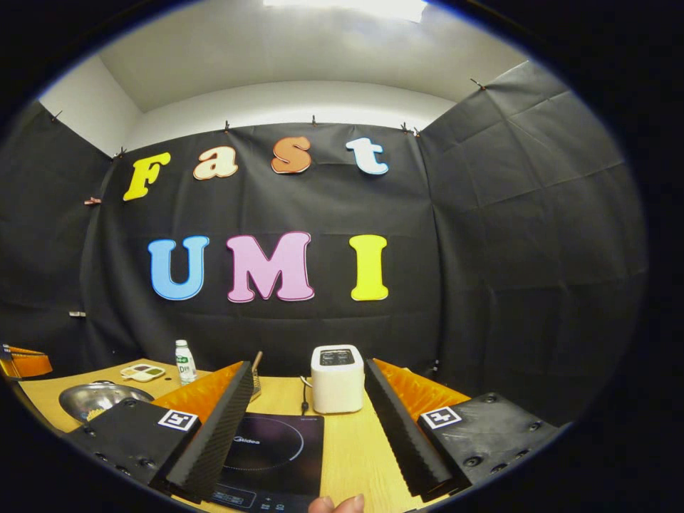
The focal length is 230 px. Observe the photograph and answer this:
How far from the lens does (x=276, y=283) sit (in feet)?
3.01

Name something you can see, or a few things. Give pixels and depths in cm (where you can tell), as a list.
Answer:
- white toaster (338, 379): 46.9 cm
- induction cooktop (272, 455)

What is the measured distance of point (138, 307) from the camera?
0.73m

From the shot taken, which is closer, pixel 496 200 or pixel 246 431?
pixel 246 431

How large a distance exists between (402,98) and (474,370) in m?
2.13

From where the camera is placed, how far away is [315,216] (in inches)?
38.93

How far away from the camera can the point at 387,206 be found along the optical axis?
1046 mm

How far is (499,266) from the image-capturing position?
757mm

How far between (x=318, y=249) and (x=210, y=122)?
3.868ft

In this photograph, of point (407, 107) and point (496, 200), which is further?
point (407, 107)

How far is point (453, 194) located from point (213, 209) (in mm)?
1139

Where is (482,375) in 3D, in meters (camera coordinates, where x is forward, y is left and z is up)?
(0.722, -0.624, -0.552)

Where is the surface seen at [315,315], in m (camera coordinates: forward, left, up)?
(0.915, 0.106, -0.279)

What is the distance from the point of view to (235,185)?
0.96m

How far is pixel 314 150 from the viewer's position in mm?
1060

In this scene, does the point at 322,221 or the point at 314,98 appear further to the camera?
the point at 314,98

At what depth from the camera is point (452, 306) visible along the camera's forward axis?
3.179 feet

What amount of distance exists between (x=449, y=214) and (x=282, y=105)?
130.9 centimetres
